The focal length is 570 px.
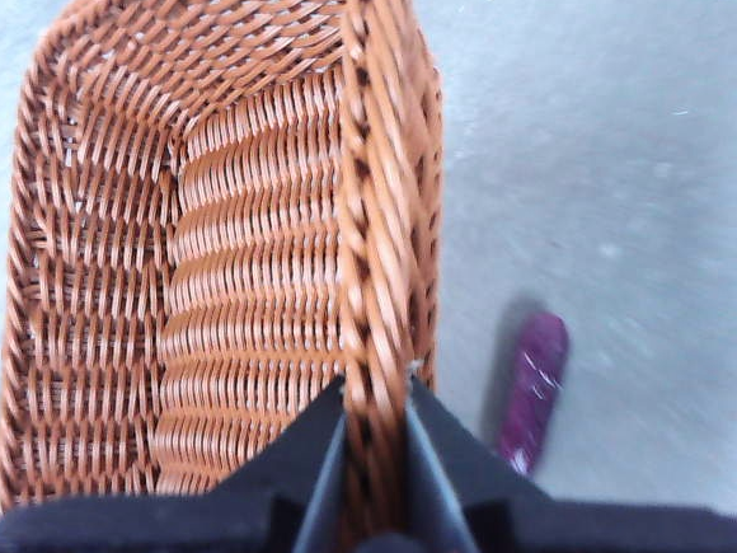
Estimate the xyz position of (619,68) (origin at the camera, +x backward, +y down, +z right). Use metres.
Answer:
(-0.506, -0.185, 0.223)

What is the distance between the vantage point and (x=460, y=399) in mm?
428

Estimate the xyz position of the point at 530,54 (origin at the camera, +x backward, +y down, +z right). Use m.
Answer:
(-0.534, -0.208, 0.151)

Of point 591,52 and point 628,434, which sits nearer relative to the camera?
point 628,434

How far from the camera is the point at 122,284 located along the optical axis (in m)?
0.243

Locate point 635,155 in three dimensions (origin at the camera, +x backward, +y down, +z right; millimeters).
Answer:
(-470, -100, 221)

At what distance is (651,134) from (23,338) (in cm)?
46.7

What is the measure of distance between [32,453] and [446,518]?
191 mm

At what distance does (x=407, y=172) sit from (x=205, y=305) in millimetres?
142

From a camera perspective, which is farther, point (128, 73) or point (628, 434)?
point (628, 434)

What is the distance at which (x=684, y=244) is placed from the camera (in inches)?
17.05

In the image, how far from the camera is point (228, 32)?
218mm

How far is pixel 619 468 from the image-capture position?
38.8 centimetres

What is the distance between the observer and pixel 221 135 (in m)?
0.251

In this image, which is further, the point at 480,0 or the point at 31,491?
the point at 480,0

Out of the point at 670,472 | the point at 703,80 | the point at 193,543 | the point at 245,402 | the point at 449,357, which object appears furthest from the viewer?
the point at 703,80

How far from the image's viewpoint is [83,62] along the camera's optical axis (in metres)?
0.233

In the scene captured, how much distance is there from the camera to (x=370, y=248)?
0.363ft

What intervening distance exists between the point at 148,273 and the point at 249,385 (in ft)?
0.262

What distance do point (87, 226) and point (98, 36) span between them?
0.075 meters

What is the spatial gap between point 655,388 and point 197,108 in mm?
348

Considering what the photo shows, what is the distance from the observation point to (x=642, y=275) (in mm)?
431

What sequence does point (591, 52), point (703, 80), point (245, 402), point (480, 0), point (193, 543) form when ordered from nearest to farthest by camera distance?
point (193, 543)
point (245, 402)
point (703, 80)
point (591, 52)
point (480, 0)
